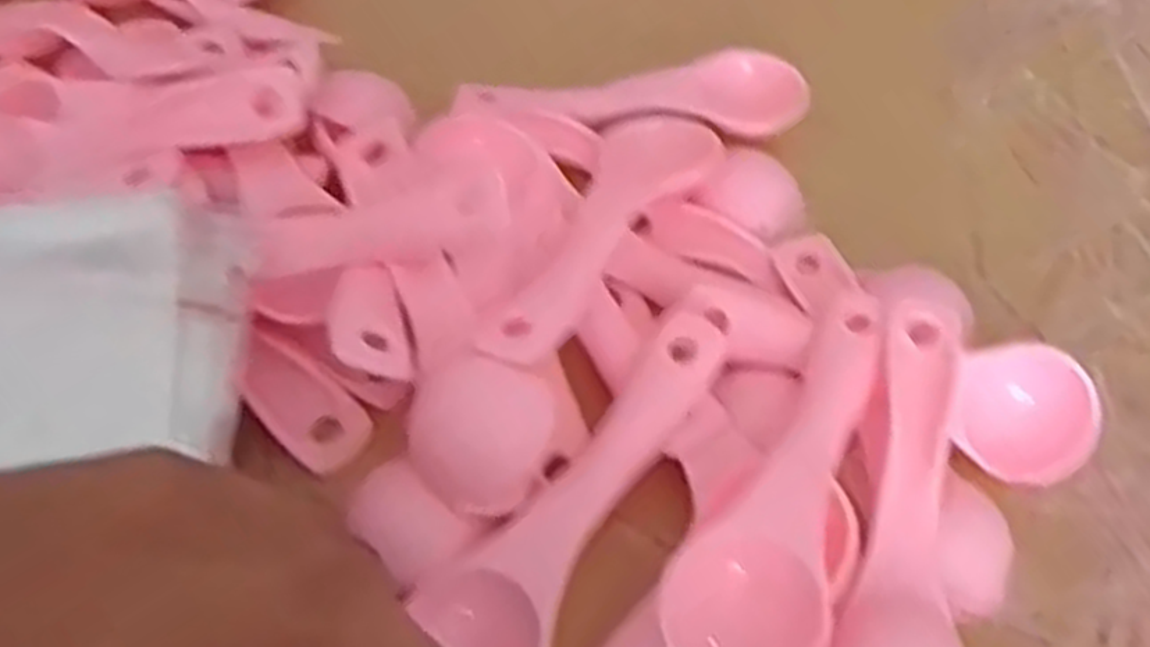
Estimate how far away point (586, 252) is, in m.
0.302
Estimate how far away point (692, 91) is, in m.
0.350
